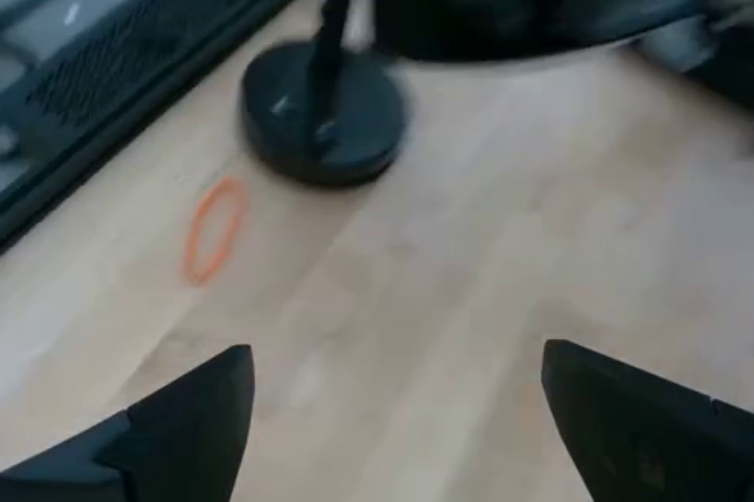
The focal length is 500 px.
gripper-frame in-plane gripper move to the black stand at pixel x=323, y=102 = 3 cm left, then 5 cm up
end effector approach distance the black stand = 27 cm
